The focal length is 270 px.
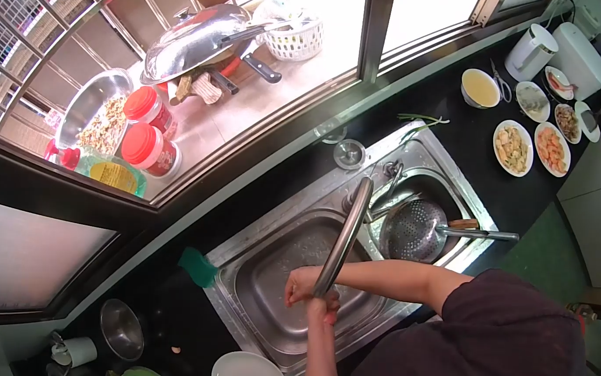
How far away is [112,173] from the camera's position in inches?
19.04

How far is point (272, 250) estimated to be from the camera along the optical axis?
0.887m

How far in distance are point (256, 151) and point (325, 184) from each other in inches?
8.46

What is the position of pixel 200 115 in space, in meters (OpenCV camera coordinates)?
(-0.252, -0.181, 0.628)

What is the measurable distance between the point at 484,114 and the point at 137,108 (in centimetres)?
100.7

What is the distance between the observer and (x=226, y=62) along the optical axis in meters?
0.590

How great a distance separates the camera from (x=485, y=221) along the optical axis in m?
0.655

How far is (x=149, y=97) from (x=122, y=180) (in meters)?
0.195

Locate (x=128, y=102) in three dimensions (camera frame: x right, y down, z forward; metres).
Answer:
(-0.411, -0.202, 0.521)

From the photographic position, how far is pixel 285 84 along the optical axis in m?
0.612

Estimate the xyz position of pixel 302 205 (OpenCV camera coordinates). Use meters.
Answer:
(0.005, 0.047, 0.732)

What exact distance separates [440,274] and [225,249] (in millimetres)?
569

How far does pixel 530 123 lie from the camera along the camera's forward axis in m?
0.688

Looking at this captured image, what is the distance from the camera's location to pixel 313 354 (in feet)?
1.579

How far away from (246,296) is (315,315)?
1.150 feet

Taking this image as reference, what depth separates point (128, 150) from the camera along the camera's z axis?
1.586 ft

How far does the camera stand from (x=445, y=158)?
714 millimetres

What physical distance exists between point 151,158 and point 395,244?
0.709m
